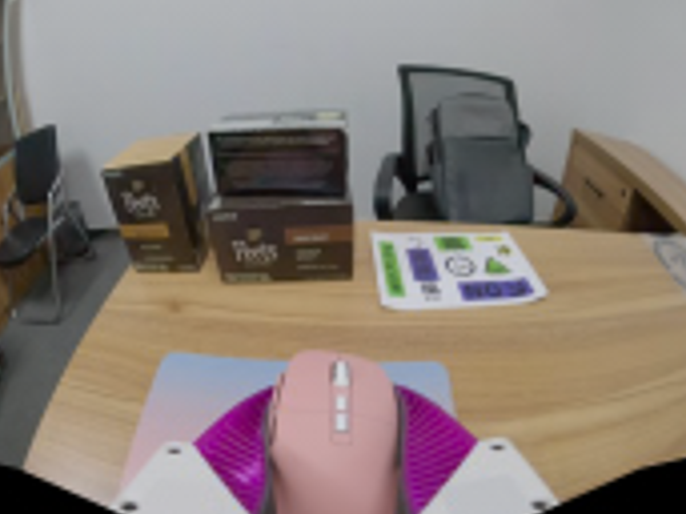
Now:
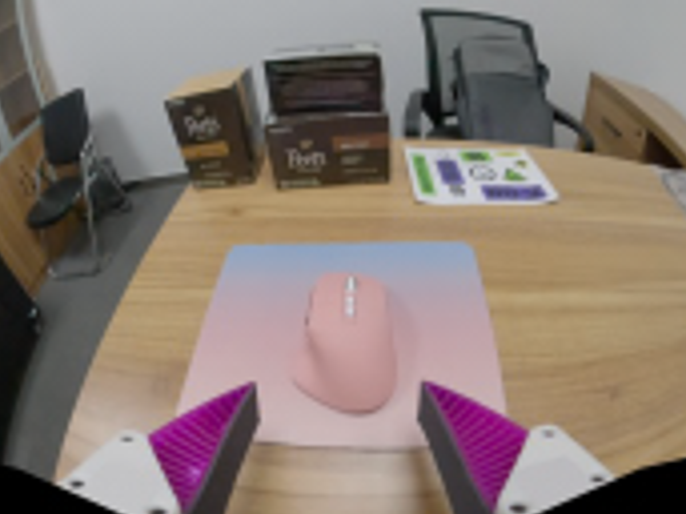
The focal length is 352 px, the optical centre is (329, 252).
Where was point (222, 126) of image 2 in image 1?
[162, 206]
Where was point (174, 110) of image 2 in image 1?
[111, 182]
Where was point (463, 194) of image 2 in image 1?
[437, 295]
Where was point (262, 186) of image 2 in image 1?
[207, 276]
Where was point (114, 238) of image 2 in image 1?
[76, 287]
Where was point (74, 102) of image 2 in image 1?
[45, 139]
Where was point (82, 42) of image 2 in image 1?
[59, 76]
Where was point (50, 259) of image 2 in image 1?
[14, 299]
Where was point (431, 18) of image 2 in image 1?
[409, 74]
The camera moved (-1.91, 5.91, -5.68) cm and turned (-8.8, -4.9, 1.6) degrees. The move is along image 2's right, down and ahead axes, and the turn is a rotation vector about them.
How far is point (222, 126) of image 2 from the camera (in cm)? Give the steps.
Same point in image 1: (162, 206)
Lens distortion: too large to triangulate
Depth ~ 41.3 cm
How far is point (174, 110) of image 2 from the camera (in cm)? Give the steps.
Same point in image 1: (111, 182)
Lens distortion: too large to triangulate
Depth ~ 39.2 cm
